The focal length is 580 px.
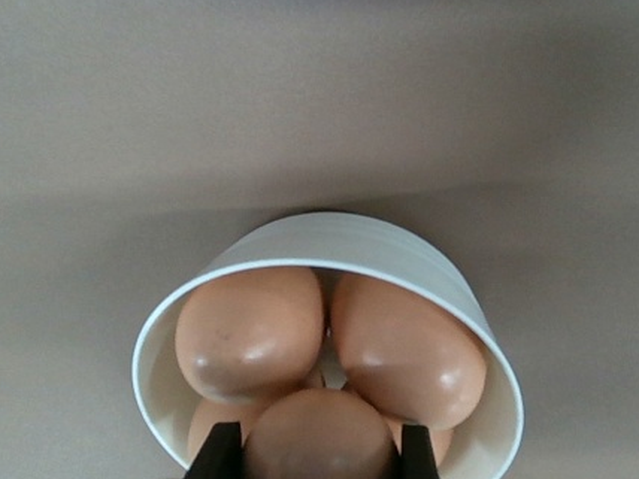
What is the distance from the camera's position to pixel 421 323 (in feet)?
0.499

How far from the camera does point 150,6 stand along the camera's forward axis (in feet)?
0.538

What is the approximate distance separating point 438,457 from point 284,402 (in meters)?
0.064

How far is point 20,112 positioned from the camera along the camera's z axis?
7.48 inches

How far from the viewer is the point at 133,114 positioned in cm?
18.3

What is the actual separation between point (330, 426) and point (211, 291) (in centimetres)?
4.9

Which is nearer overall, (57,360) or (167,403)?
(167,403)

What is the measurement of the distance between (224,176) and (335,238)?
0.156ft

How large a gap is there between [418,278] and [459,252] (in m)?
0.044

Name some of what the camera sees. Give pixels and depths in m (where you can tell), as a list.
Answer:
- egg (321, 467): 0.135 m
- white bowl (469, 297)

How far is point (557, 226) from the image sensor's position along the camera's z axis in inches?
6.99

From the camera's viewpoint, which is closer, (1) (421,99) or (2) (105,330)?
(1) (421,99)

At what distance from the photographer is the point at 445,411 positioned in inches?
6.15

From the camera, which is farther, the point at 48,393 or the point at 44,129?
the point at 48,393

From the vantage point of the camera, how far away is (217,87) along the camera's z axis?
173mm

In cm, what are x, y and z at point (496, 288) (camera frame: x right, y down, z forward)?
(6.1, 1.7, 19.4)

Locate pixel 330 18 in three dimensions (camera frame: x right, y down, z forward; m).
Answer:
(0.003, -0.060, 0.157)

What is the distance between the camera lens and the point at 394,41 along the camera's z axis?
15.7 centimetres
